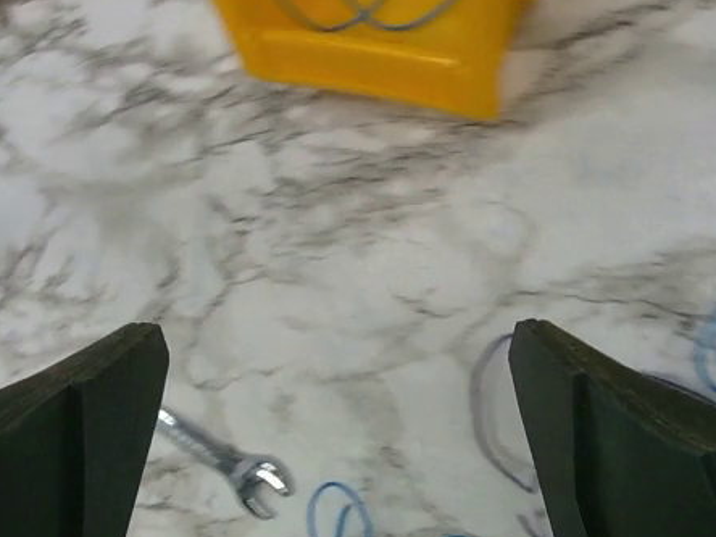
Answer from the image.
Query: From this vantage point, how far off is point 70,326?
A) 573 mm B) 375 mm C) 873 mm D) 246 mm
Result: B
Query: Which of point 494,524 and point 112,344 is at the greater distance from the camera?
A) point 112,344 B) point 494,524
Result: B
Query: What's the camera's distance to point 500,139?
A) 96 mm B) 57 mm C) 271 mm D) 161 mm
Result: C
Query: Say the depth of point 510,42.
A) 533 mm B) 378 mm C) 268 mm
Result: C
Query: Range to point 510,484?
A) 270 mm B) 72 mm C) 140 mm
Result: A
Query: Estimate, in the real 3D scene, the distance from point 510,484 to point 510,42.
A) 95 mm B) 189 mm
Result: B
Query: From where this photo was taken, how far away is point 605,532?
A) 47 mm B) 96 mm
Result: B
